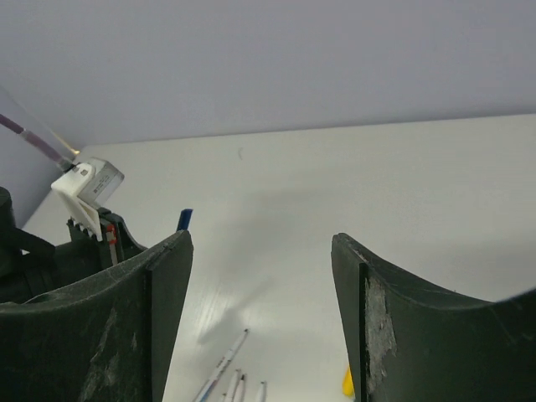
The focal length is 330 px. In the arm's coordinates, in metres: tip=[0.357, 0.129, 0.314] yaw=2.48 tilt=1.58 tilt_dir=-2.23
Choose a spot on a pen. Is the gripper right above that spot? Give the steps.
Pen: at (228, 358)
Where the gripper would land: (351, 378)
Gap right in the picture ≈ -0.152 m
Gap up in the picture ≈ 0.031 m
Picture right, in the arm's axes = (cos(yaw), sin(yaw)) = (cos(2.48), sin(2.48)) = (-0.789, 0.614)
Picture up, in the arm's axes = (-sin(yaw), cos(yaw)) = (-0.614, -0.789)
Move = gap right × picture right + gap up × picture up = -0.152 × (-0.789, 0.614) + 0.031 × (-0.614, -0.789) = (0.101, -0.118) m
Goal = tip + move = (0.357, 0.129) + (0.101, -0.118) = (0.458, 0.011) m
Length of the move = √(0.101² + (-0.118)²) = 0.155 m
Lined up (within 0.02 m)? 0.155 ≥ 0.02, so no
